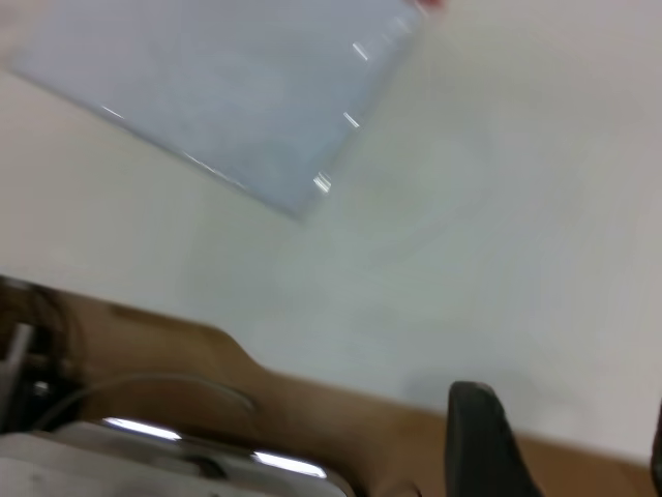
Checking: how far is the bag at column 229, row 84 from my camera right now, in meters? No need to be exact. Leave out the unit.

0.56

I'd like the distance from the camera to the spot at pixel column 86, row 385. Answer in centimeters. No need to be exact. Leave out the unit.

129

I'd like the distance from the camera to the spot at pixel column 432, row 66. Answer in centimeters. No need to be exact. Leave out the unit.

55

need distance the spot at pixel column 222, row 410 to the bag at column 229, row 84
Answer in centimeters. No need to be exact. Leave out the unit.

85

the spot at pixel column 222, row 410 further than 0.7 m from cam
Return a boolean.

true

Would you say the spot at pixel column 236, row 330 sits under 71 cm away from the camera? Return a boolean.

true

